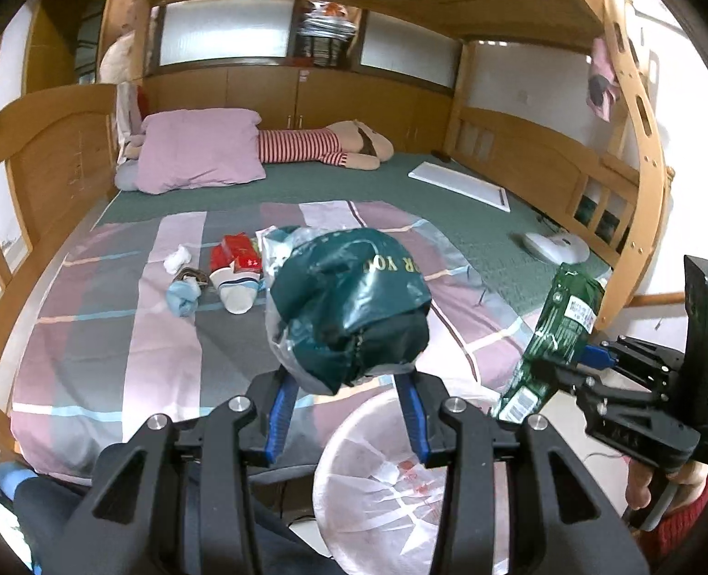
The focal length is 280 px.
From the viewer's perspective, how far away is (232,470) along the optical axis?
51 mm

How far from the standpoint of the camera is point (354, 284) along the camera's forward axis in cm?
7.9

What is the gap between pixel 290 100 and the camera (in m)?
1.245

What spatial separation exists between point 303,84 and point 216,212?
40.18 inches

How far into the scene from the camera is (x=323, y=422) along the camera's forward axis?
328 mm

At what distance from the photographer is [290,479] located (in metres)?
0.310

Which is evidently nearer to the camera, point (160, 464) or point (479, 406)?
point (160, 464)

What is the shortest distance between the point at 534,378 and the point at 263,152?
3.909ft

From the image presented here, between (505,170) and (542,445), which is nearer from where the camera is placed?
(542,445)

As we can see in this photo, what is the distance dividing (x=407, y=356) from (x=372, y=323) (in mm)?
19

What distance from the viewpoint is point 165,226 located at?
605 mm

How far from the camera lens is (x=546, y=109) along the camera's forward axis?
1012mm

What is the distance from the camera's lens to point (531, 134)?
3.652 feet

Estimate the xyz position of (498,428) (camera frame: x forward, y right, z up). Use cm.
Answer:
(6.9, 4.4, -4.3)

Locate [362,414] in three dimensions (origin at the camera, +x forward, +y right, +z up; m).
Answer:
(0.303, 0.010, -0.146)

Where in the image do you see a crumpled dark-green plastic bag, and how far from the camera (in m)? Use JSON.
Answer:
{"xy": [353, 304], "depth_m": 0.076}

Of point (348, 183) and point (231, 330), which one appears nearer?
point (231, 330)

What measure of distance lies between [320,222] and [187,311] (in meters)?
0.423
